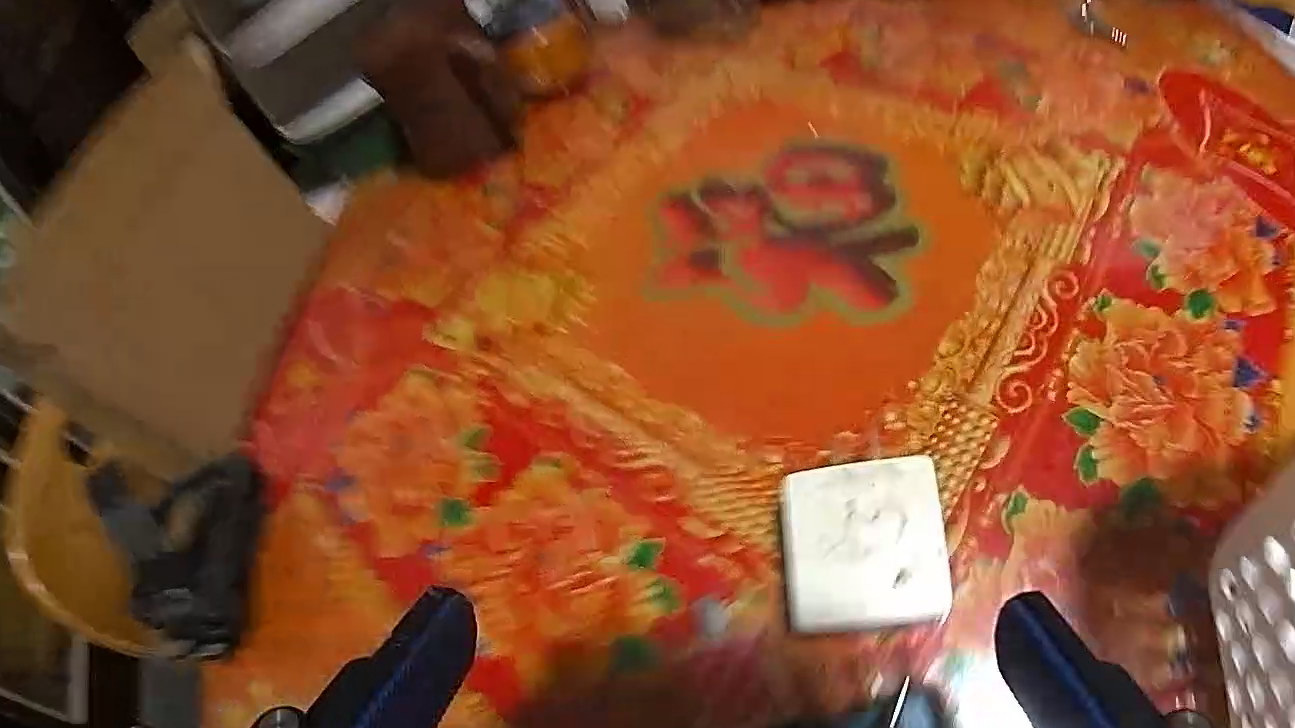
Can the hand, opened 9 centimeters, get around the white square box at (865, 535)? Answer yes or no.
Yes
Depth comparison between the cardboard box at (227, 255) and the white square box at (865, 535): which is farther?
The cardboard box
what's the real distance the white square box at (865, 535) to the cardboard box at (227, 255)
15.8 inches
